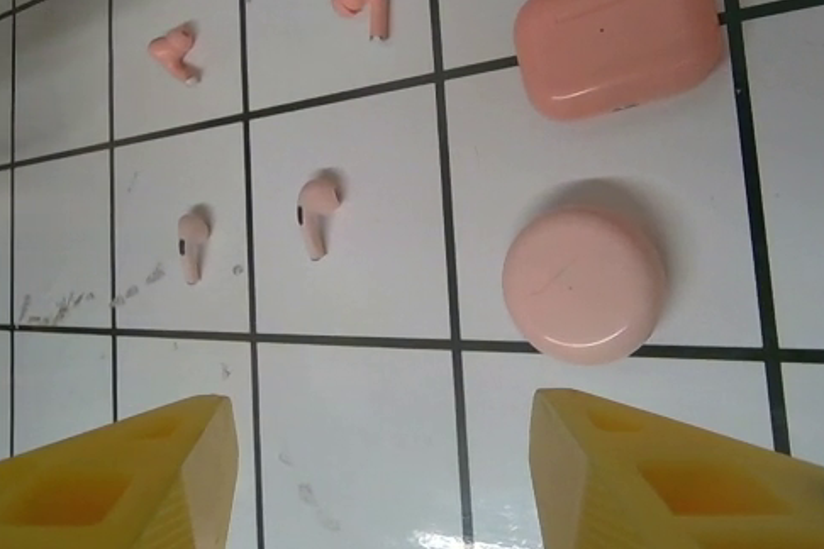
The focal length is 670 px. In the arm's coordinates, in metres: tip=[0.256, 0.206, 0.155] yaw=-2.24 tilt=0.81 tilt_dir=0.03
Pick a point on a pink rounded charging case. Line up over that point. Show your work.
Pink rounded charging case: at (584, 275)
Where the gripper would land: (621, 339)
Offset right in the image: about -0.009 m
Offset up in the image: about 0.018 m
Image right, in the arm's axes = (cos(yaw), sin(yaw)) = (cos(-2.24), sin(-2.24)) = (-0.620, -0.784)
Image up, in the arm's axes = (-sin(yaw), cos(yaw)) = (0.784, -0.620)
Move = offset right * image right + offset up * image up = -0.009 * (-0.620, -0.784) + 0.018 * (0.784, -0.620) = (0.020, -0.004) m
Goal = tip + move = (0.256, 0.206) + (0.020, -0.004) = (0.276, 0.202) m
Length of the move = sqrt(0.020^2 + (-0.004)^2) = 0.02040 m
Lined up to begin with (within 0.02 m)? 0.02040 >= 0.02, so no
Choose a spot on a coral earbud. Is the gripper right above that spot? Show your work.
Coral earbud: at (170, 49)
Where the gripper would land: (621, 339)
Offset right in the image: about -0.205 m
Offset up in the image: about 0.129 m
Image right, in the arm's axes = (cos(yaw), sin(yaw)) = (cos(-2.24), sin(-2.24)) = (-0.620, -0.784)
Image up, in the arm's axes = (-sin(yaw), cos(yaw)) = (0.784, -0.620)
Move = offset right * image right + offset up * image up = -0.205 * (-0.620, -0.784) + 0.129 * (0.784, -0.620) = (0.228, 0.081) m
Goal = tip + move = (0.256, 0.206) + (0.228, 0.081) = (0.484, 0.287) m
Length of the move = sqrt(0.228^2 + 0.081^2) = 0.242 m
Lined up (within 0.02 m)? 0.242 >= 0.02, so no
